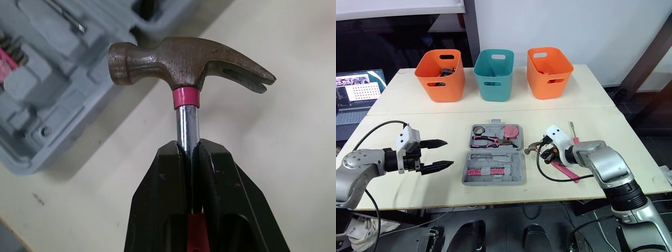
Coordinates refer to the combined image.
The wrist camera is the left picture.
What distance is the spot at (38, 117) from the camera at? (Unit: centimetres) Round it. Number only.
15
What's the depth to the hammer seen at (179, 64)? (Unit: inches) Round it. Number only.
4
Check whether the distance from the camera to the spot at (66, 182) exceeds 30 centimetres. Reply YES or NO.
NO
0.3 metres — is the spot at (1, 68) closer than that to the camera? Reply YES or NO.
YES
